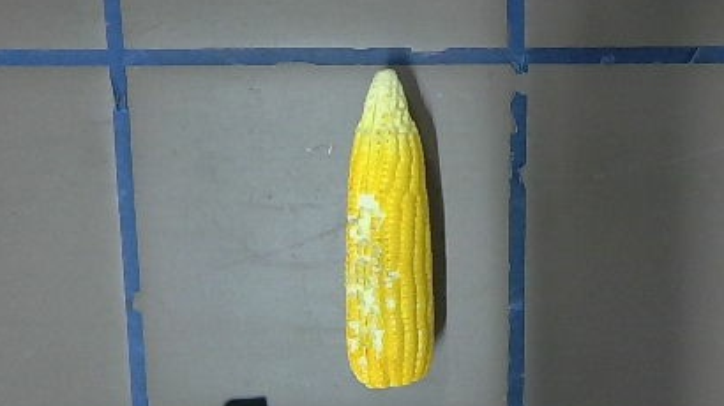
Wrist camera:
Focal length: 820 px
Query: How long do you think the corn is? Answer in a sentence.
Result: Along its longest axis, the corn measures 0.182 m.
Query: Can you estimate how wide the corn actually is? Answer in a sentence.
Result: The width across the corn works out to 0.047 m.
